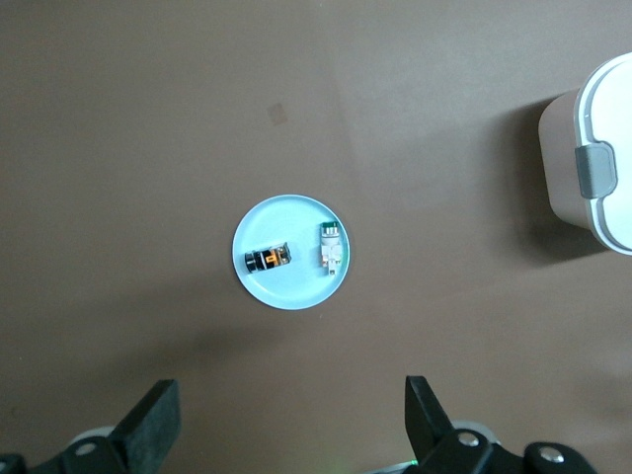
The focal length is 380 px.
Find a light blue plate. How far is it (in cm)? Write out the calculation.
Location: (288, 217)
Endpoints: (233, 252), (349, 252)
Size in pixels = 349 − 233 = 116 px
Real size ≈ 18.4 cm
Depth = focal length × real size / size in pixels = 380 × 18.4 / 116 = 60.3 cm
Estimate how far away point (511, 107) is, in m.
0.58
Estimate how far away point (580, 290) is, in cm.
62.6
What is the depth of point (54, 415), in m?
0.67
